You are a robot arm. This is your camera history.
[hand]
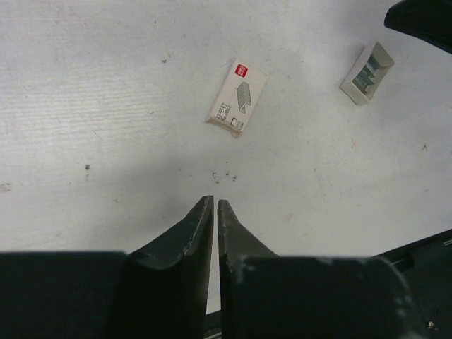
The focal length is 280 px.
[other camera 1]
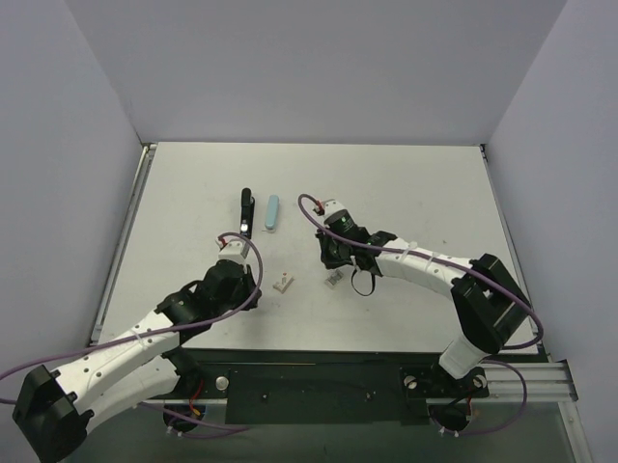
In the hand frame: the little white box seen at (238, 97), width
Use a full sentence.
The true width of the little white box seen at (238, 97) is 0.029 m.
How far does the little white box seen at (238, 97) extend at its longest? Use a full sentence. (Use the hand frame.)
Based on the photo, the length of the little white box seen at (238, 97) is estimated at 0.052 m.
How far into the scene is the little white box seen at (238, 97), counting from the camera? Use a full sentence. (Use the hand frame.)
The z-distance from the camera to the little white box seen at (238, 97) is 0.214 m.
